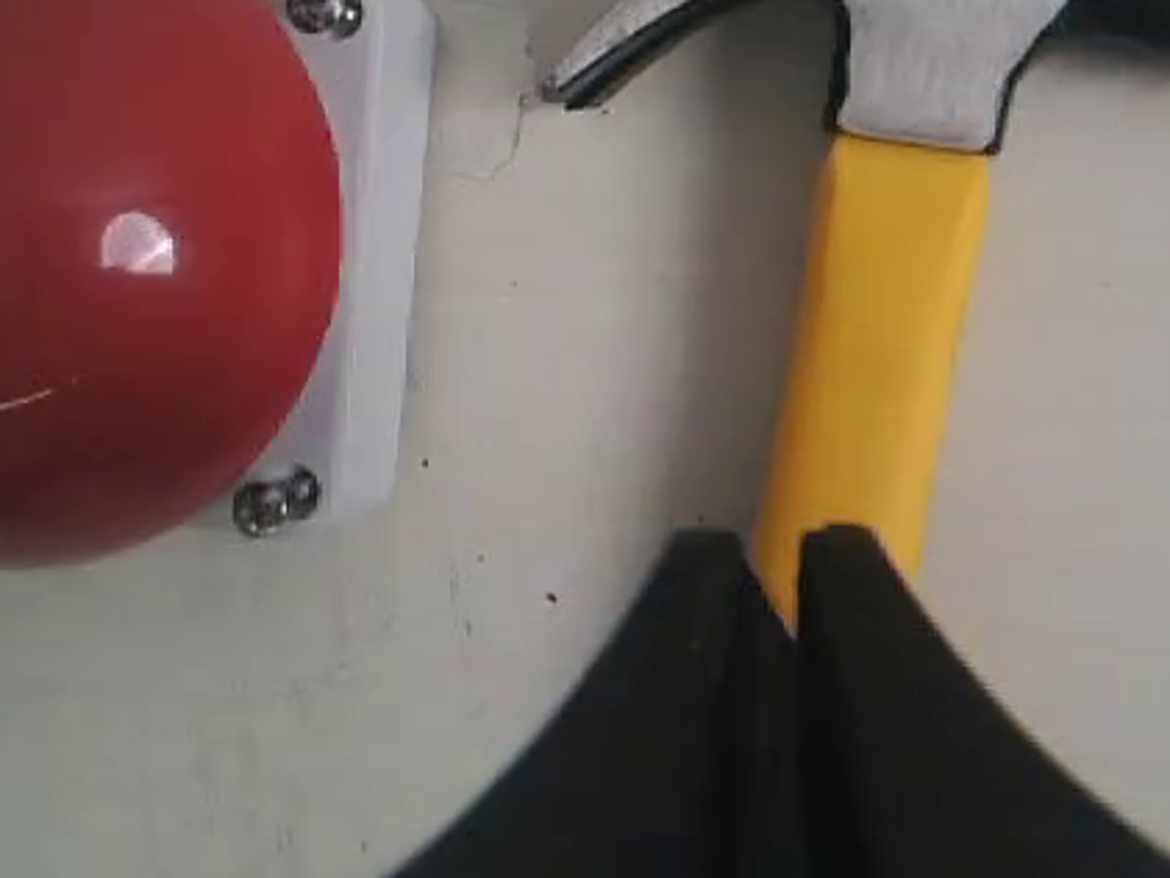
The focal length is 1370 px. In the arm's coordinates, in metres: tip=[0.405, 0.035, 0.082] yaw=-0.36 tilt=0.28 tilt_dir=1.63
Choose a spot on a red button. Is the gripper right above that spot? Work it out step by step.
Red button: pixel (109, 184)
Going straight down, the gripper lands at: (824, 424)
Offset right in the image ≈ -0.090 m
Offset up in the image ≈ 0.035 m
Image right, in the arm's axes = (cos(yaw), sin(yaw)) = (cos(-0.36), sin(-0.36)) = (0.936, -0.352)
Image up, in the arm's axes = (-sin(yaw), cos(yaw)) = (0.352, 0.936)
Move = offset right * image right + offset up * image up = -0.090 * (0.936, -0.352) + 0.035 * (0.352, 0.936) = (-0.072, 0.064) m
Goal = tip + move = (0.405, 0.035) + (-0.072, 0.064) = (0.333, 0.099) m
Length of the move = sqrt((-0.072)^2 + 0.064^2) = 0.096 m
Lined up (within 0.02 m)? 0.096 >= 0.02, so no
